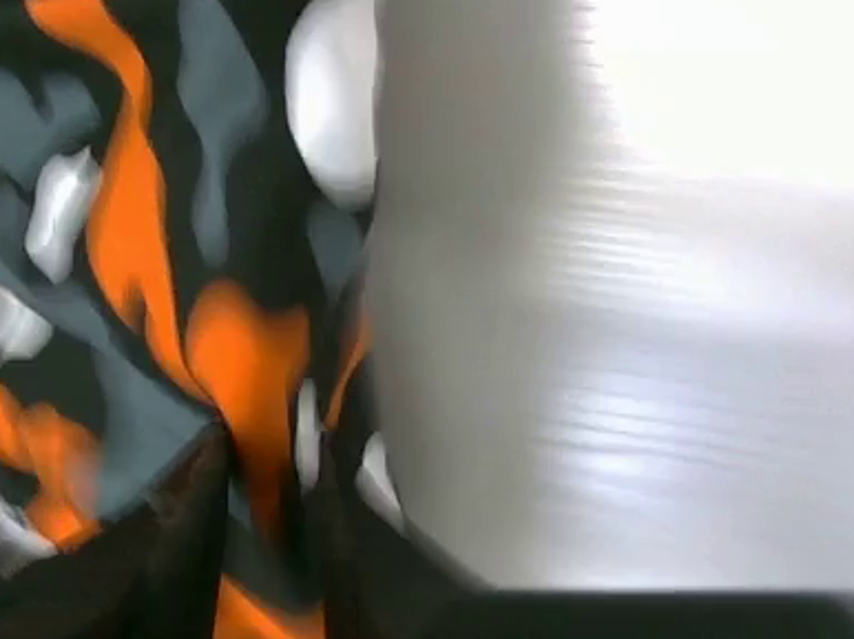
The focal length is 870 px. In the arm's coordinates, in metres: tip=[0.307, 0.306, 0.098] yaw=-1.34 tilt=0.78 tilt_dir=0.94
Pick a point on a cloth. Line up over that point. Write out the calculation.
Cloth: pixel (244, 388)
Where the gripper would land: (456, 332)
Error right in the picture ≈ 0.006 m (measured parallel to the ground, though from here the point appears left of the landing spot)
Error up in the picture ≈ 0.017 m (measured parallel to the ground, though from here the point appears below the landing spot)
Picture right, in the arm's axes = (cos(yaw), sin(yaw)) = (cos(-1.34), sin(-1.34)) = (0.229, -0.973)
Picture up, in the arm's axes = (-sin(yaw), cos(yaw)) = (0.973, 0.229)
Move = error right × picture right + error up × picture up = 0.006 × (0.229, -0.973) + 0.017 × (0.973, 0.229) = (0.018, -0.002) m
Target = tip + move = (0.307, 0.306) + (0.018, -0.002) = (0.325, 0.304) m
Length of the move = √(0.018² + (-0.002)²) = 0.018 m
Lined up already (within 0.02 m)? 0.018 < 0.02, so yes
